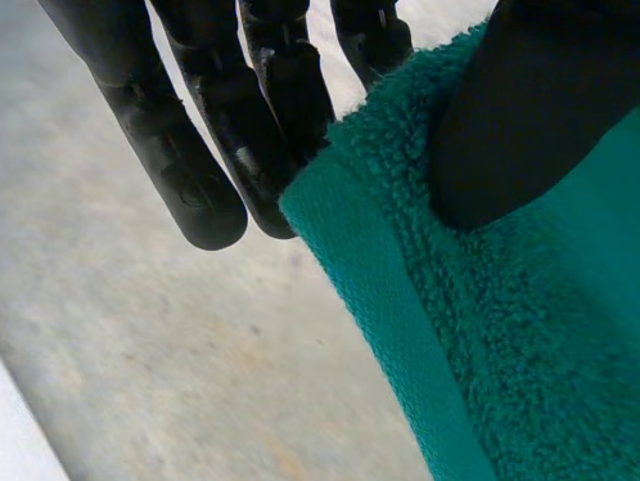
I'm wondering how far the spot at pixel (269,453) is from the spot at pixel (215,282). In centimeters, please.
22.4 centimeters.
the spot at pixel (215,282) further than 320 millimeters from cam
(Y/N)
Y.
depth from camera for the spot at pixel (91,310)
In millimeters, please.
713 millimeters.
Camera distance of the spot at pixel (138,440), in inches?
25.0 inches.
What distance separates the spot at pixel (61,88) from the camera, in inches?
33.6 inches.
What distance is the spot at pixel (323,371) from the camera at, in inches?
23.6 inches.
